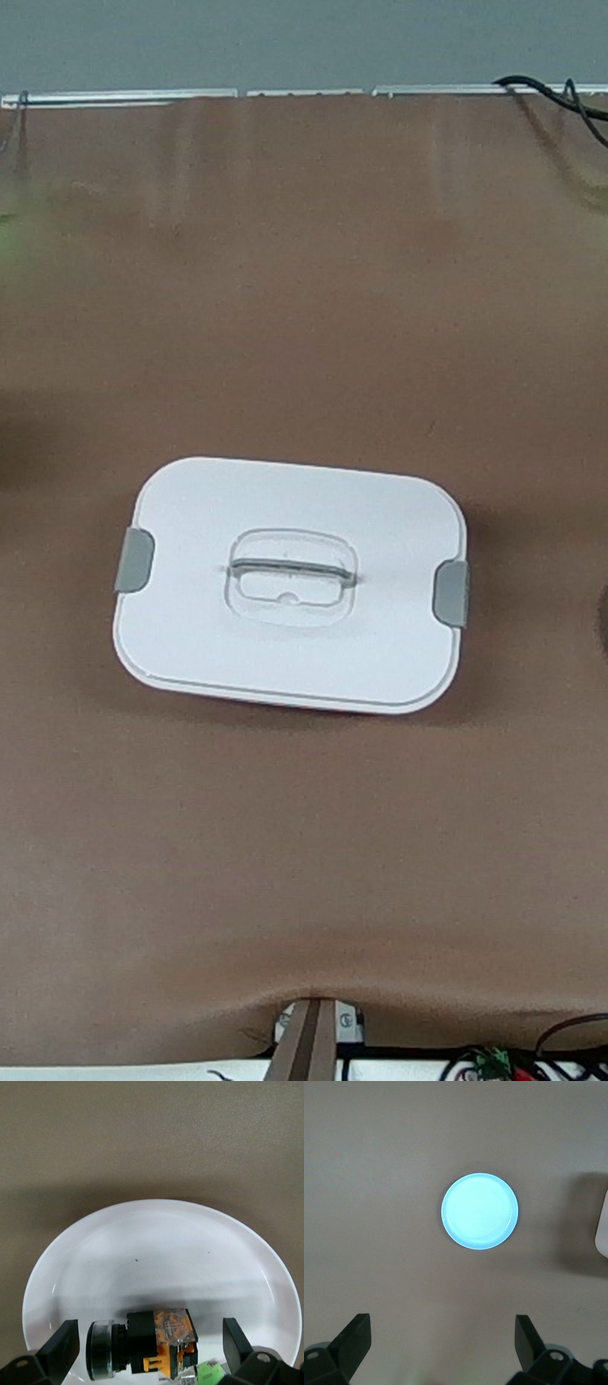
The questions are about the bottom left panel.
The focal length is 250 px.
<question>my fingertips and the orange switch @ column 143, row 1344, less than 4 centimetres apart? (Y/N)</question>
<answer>Y.</answer>
